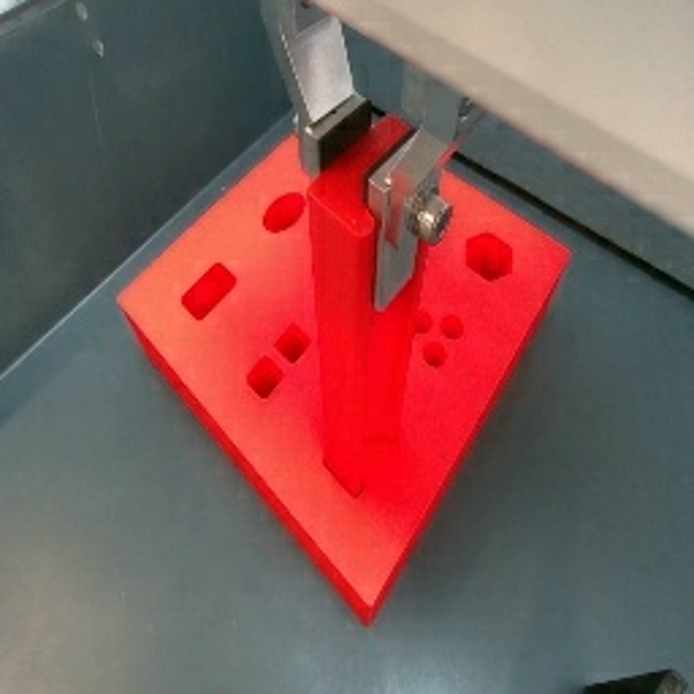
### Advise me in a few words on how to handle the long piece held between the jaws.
keep it upright and aligned with its hole

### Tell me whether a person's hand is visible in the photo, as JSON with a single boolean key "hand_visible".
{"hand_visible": false}

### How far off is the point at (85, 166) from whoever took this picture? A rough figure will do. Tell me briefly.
The depth is 0.33 meters.

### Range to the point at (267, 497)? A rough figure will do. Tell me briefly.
Somewhere near 0.26 meters.

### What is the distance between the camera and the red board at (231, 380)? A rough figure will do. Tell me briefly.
Looks like 0.26 meters.

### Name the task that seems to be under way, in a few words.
inserting a peg into a hole

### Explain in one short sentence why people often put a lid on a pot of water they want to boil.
A lid traps heat so the water boils faster.

